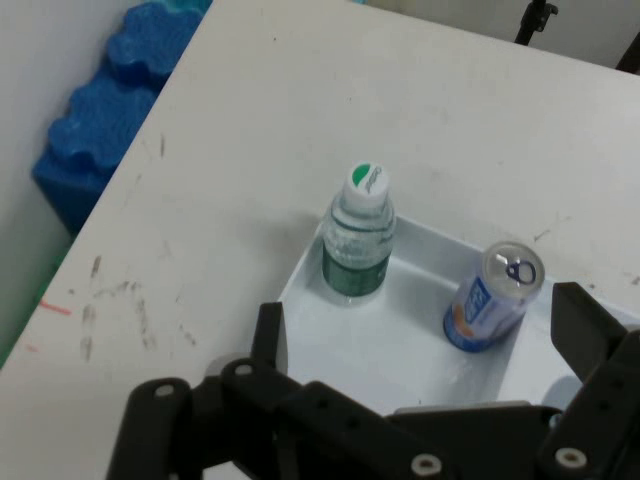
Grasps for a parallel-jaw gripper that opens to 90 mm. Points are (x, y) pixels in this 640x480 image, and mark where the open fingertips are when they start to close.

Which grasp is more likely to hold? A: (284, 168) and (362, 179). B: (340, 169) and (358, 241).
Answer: B

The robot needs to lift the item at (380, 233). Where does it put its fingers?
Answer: [[323, 206], [405, 212]]

